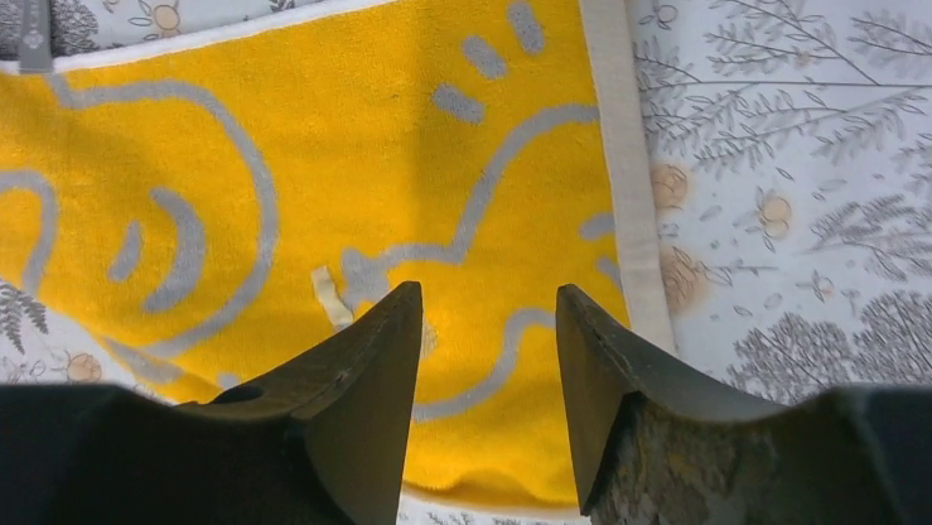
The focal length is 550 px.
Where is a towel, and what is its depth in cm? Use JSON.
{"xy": [376, 139], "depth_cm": 21.9}
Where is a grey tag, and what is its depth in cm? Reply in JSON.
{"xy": [38, 44], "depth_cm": 22.4}
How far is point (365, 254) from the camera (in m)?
0.232
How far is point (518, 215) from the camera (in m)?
0.220
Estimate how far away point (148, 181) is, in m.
0.232
